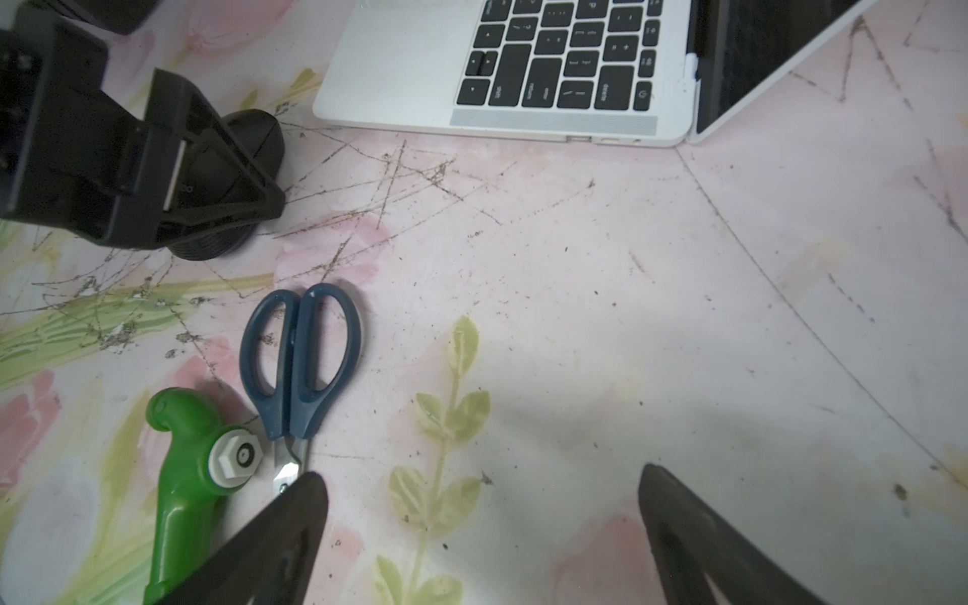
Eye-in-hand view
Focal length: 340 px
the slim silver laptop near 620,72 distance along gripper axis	0.143 m
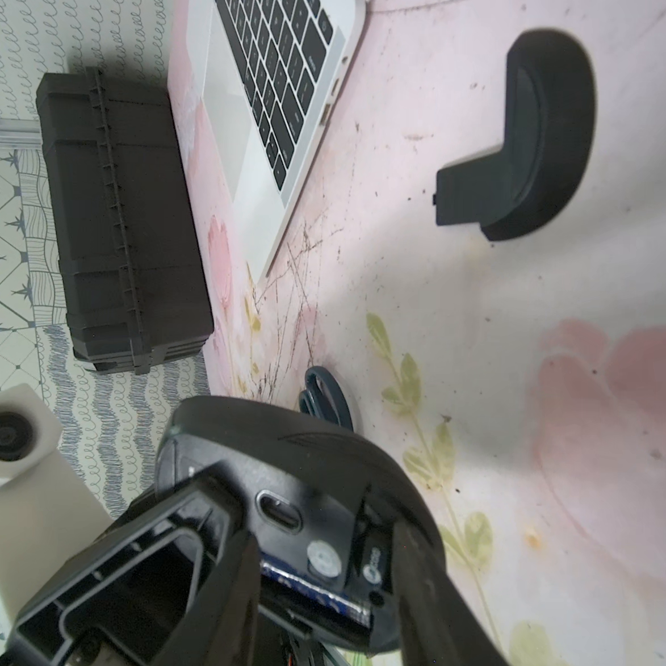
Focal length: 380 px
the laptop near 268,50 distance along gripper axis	0.238 m
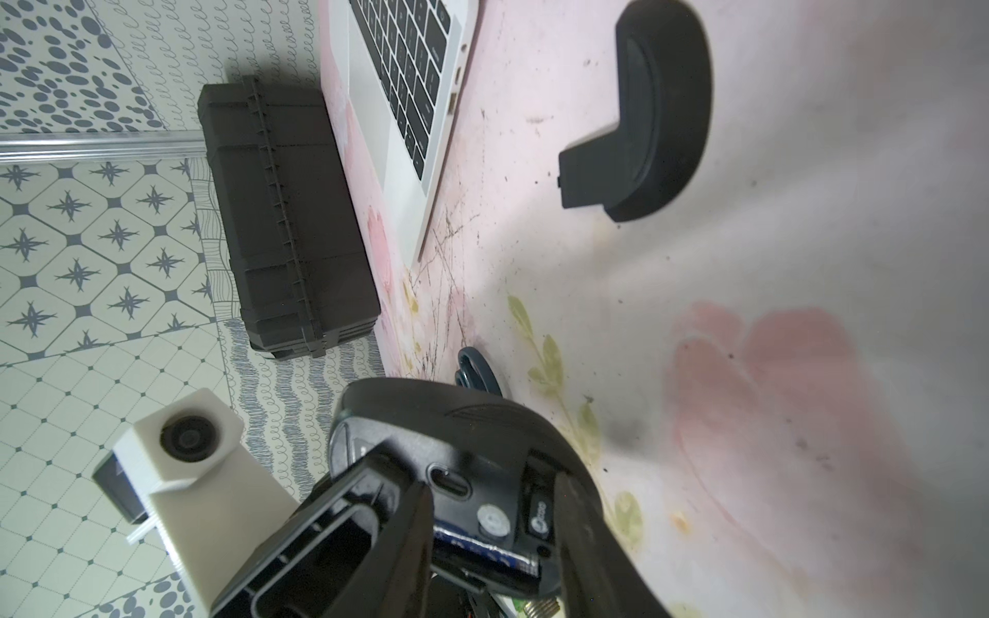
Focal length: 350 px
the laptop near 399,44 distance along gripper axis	0.212 m
